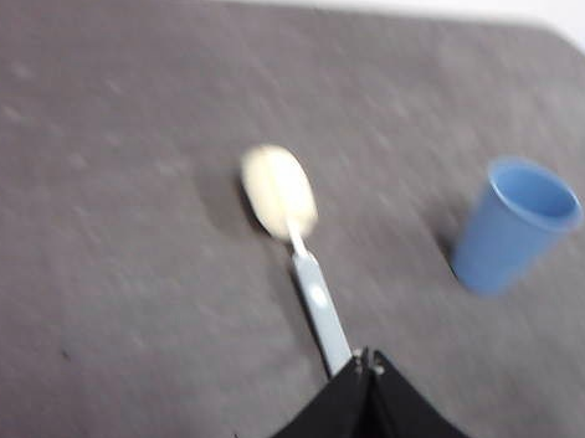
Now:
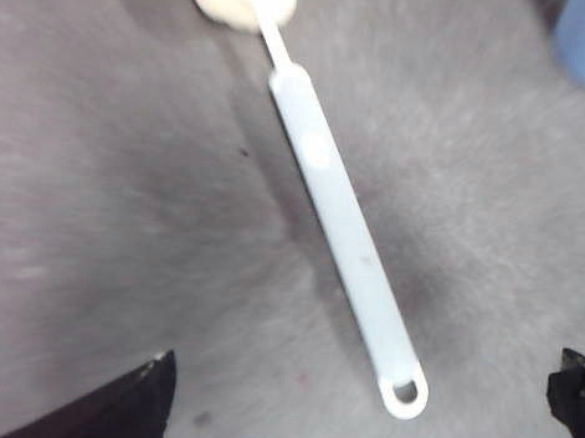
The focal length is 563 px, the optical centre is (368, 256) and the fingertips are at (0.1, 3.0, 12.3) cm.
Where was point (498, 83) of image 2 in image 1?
[421, 282]
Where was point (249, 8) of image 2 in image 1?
[286, 224]
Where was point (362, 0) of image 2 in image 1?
[344, 233]
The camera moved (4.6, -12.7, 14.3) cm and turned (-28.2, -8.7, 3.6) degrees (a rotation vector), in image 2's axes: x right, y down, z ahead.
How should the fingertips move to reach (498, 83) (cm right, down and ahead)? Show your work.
In image 1: (421, 282)
Lens distortion: small
Corrected for the turn = (421, 282) rotated by (28.2, 8.7, -3.6) degrees = (514, -24)
Disparity in y = -24 − 83 = -107 px
Pixels from centre = -24 − 256 = -280 px
Depth = (focal length × move down − pixels from centre × move ahead) / disparity = (563 × (-12.7) − (-280) × 14.3) / (-107) = (-7150.1 − (-4004)) / (-107) = -3146.1 / (-107) = 29.4 cm
Right of the camera = (x − centre x) × depth / focal length = (498 − 368) × 29.4 / 563 = 6.8 cm
Down from the camera = (y − centre y) × depth / focal length = (83 − 256) × 29.4 / 563 = -9.0 cm
Offset = (right, down, depth) − fingertips = (6.8, -9.0, 29.4) − (0.1, 3.0, 12.3) = (6.7, -12.0, 17.1) cm
Between the fingers? no
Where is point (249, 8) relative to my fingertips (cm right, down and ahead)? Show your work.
In image 1: (286, 224)
Lens distortion: small
Corrected for the turn = (286, 224) rotated by (28.2, 8.7, -3.6) degrees = (356, -83)
Disparity in x = 356 − 249 = 107 px
Pixels from centre = 356 − 368 = -12 px
Depth = (focal length × move right − pixels from centre × move ahead) / disparity = (563 × 4.6 − (-12) × 14.3) / 107 = (2589.8 − (-171.6)) / 107 = 2761.4 / 107 = 25.8 cm
Right of the camera = (x − centre x) × depth / focal length = (249 − 368) × 25.8 / 563 = -5.5 cm
Down from the camera = (y − centre y) × depth / focal length = (8 − 256) × 25.8 / 563 = -11.4 cm
Offset = (right, down, depth) − fingertips = (-5.5, -11.4, 25.8) − (0.1, 3.0, 12.3) = (-5.6, -14.4, 13.5) cm
Between the fingers? no
